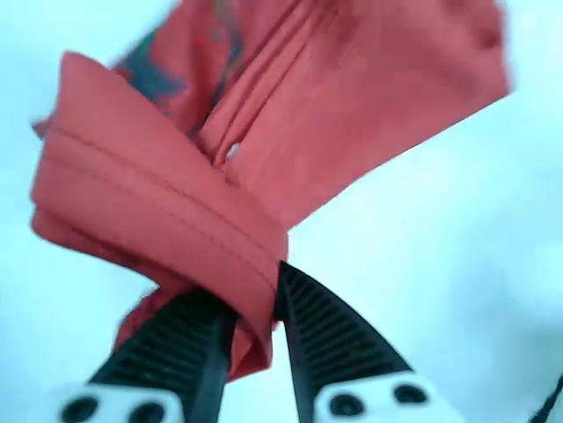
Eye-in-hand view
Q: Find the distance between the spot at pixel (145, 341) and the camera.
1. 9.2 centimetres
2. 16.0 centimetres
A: 1. 9.2 centimetres
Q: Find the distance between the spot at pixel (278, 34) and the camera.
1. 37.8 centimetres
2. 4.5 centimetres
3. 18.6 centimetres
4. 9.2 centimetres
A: 3. 18.6 centimetres
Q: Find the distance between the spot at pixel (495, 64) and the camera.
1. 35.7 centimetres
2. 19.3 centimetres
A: 2. 19.3 centimetres
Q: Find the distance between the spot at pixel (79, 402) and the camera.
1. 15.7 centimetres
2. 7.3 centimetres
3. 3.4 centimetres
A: 2. 7.3 centimetres
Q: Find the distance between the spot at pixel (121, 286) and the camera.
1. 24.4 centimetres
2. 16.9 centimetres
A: 1. 24.4 centimetres
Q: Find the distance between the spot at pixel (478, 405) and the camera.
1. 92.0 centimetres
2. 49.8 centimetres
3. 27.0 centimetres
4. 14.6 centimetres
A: 3. 27.0 centimetres
